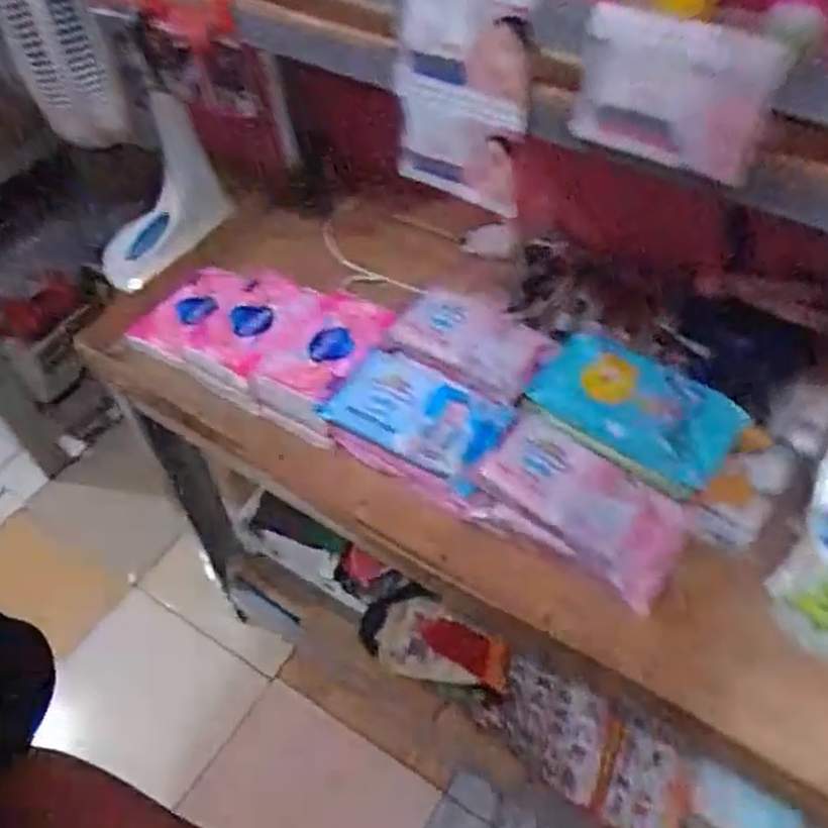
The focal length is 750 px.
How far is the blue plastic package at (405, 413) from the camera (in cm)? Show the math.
Edge pixels: (347, 378), (490, 451)
Physical span ≈ 16.7 cm
Span in the image = √((490 − 347)² + (451 − 378)²) = 161 px
Distance = focal length × physical span ÷ span in the image = 750 × 16.7 ÷ 161 = 77.8 cm
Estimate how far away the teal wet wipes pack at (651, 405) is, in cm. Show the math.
Edge pixels: (546, 357), (724, 461)
Physical span ≈ 20.3 cm
Span in the image = √((724 − 546)² + (461 − 357)²) = 206 px
Distance = focal length × physical span ÷ span in the image = 750 × 20.3 ÷ 206 = 73.9 cm
